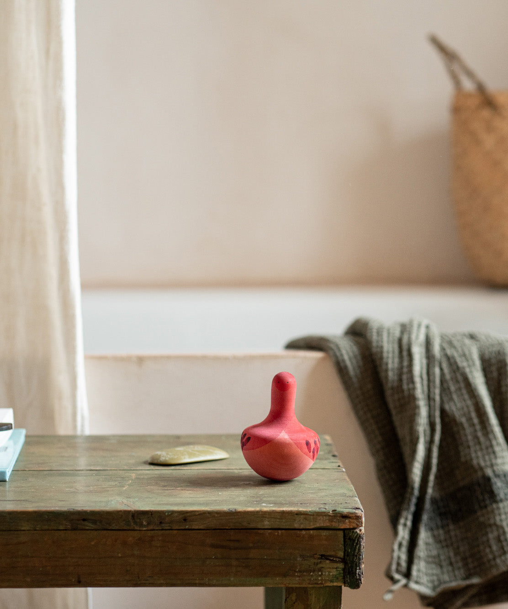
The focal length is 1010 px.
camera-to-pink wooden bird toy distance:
1.042 m.
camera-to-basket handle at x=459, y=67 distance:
2.013 m.
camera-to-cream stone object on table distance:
1.111 m.
